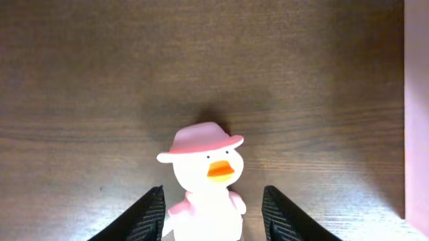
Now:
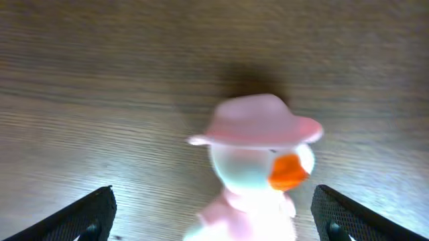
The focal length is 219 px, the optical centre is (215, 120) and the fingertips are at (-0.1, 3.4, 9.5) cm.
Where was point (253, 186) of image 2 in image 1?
[200, 183]
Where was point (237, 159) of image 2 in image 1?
[186, 166]
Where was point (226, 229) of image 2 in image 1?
[187, 218]
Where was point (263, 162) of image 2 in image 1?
[203, 166]
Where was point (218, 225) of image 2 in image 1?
[181, 216]
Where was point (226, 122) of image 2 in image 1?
[180, 142]
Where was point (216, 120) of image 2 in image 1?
[174, 142]
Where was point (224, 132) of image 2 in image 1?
[178, 150]
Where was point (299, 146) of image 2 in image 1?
[229, 153]
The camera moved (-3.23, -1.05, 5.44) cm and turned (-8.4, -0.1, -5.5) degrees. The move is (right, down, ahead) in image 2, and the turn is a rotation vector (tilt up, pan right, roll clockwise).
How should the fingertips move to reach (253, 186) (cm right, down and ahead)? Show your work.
Same point in image 1: (200, 183)
Lens distortion: small
Without the rotation = (200, 183) rotated by (8.4, 0.1, 5.5) degrees = (197, 148)
Disparity in x = 197 − 253 = -56 px
Pixels from centre = 197 − 215 = -18 px
Depth = (focal length × move right − pixels from centre × move ahead) ÷ disparity = (219 × (-3.23) − (-18) × 5.44) ÷ (-56) = (-707.37 − (-97.92)) ÷ (-56) = -609.45 ÷ (-56) = 10.9 cm
Right of the camera = (x − centre x) × depth ÷ focal length = (253 − 215) × 10.9 ÷ 219 = 1.9 cm
Down from the camera = (y − centre y) × depth ÷ focal length = (186 − 120) × 10.9 ÷ 219 = 3.3 cm
Offset = (right, down, depth) − fingertips = (1.9, 3.3, 10.9) − (-0.1, 3.4, 9.5) = (2.0, -0.1, 1.4) cm
Between the fingers? maybe
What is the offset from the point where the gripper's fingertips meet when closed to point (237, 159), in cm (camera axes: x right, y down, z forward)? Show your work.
Same point in image 1: (186, 166)
Lens distortion: small
Without the rotation = (186, 166) rotated by (8.4, 0.1, 5.5) degrees = (184, 130)
Disparity in x = 184 − 237 = -53 px
Pixels from centre = 184 − 215 = -31 px
Depth = (focal length × move right − pixels from centre × move ahead) ÷ disparity = (219 × (-3.23) − (-31) × 5.44) ÷ (-53) = (-707.37 − (-168.64)) ÷ (-53) = -538.73 ÷ (-53) = 10.2 cm
Right of the camera = (x − centre x) × depth ÷ focal length = (237 − 215) × 10.2 ÷ 219 = 1.0 cm
Down from the camera = (y − centre y) × depth ÷ focal length = (159 − 120) × 10.2 ÷ 219 = 1.8 cm
Offset = (right, down, depth) − fingertips = (1.0, 1.8, 10.2) − (-0.1, 3.4, 9.5) = (1.1, -1.6, 0.7) cm
Between the fingers? maybe
